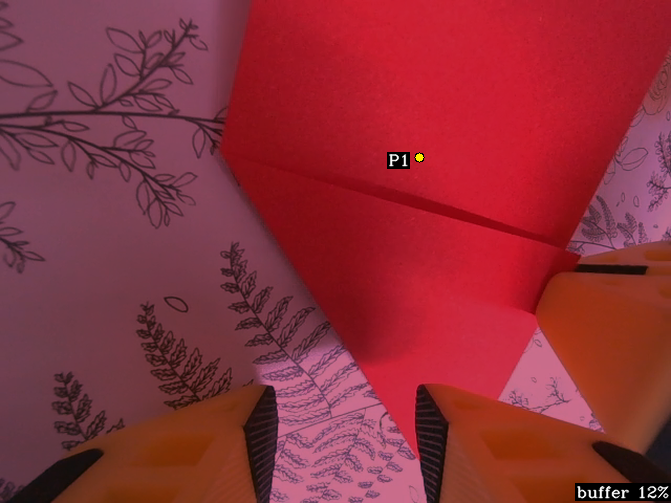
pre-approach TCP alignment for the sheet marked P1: 16 mm to the right, then 52 mm up
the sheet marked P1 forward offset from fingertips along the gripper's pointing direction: 20 mm
